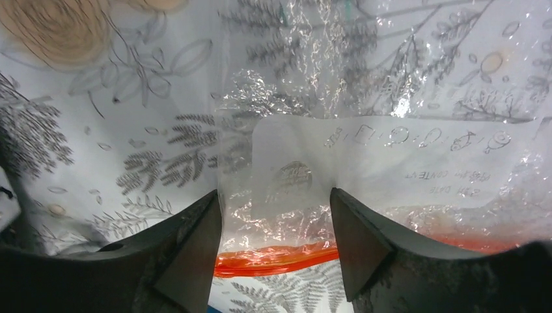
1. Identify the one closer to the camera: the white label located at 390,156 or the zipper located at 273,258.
It's the white label.
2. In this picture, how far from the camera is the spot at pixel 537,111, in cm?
Estimated at 13.5 cm.
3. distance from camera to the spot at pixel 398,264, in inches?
2.5 in, roughly.
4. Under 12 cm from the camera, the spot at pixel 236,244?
No.
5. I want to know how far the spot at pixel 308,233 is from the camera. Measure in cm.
Approximately 16.6 cm.
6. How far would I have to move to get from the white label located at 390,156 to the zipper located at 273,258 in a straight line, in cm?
About 9.1 cm.
